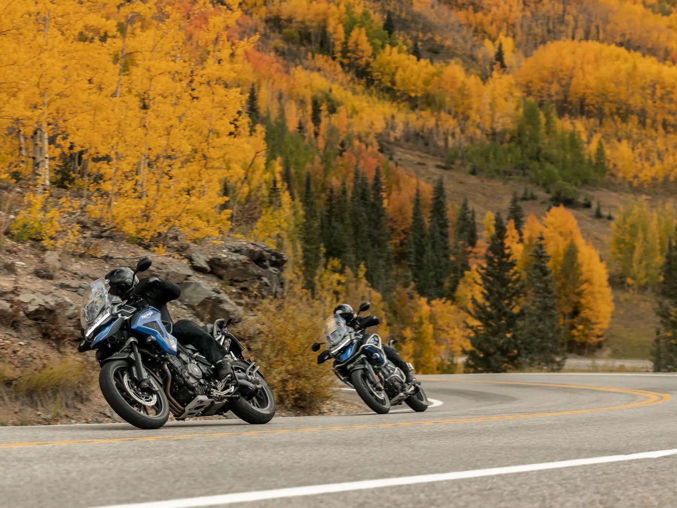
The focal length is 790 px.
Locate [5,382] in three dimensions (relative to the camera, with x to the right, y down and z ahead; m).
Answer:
(-4.67, 1.80, 11.01)

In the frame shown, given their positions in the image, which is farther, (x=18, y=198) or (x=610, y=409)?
(x=18, y=198)

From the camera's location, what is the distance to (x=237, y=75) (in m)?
21.9

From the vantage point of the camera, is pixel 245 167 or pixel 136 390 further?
pixel 245 167

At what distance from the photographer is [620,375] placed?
83.0ft

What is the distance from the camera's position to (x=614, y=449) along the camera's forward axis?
20.0 feet

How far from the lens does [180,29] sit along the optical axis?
72.3ft

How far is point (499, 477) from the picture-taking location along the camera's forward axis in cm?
459

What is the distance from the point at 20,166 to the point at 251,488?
18.7m

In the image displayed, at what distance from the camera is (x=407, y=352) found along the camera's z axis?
63.9m

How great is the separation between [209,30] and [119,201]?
21.4 feet

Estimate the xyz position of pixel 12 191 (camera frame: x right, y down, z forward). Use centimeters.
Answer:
(-722, -138, 1747)

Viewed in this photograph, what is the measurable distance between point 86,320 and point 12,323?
5.09 m

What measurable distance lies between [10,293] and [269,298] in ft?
15.6

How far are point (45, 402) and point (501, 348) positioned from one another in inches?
2052

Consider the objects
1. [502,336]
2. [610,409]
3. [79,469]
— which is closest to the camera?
[79,469]

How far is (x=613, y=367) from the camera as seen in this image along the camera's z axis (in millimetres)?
44939

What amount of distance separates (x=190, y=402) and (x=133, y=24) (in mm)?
16716

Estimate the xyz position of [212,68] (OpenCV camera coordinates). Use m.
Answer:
(-3.39, -4.97, 21.21)

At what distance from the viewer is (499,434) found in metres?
7.43

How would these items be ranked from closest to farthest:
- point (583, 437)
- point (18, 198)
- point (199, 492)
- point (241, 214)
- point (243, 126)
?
1. point (199, 492)
2. point (583, 437)
3. point (18, 198)
4. point (243, 126)
5. point (241, 214)

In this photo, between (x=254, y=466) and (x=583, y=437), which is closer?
(x=254, y=466)

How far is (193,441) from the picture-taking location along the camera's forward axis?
247 inches
